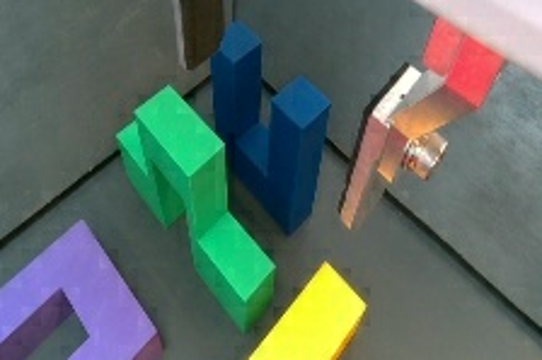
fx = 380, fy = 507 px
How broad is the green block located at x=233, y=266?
4.4 centimetres

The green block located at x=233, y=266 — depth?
26.5 centimetres

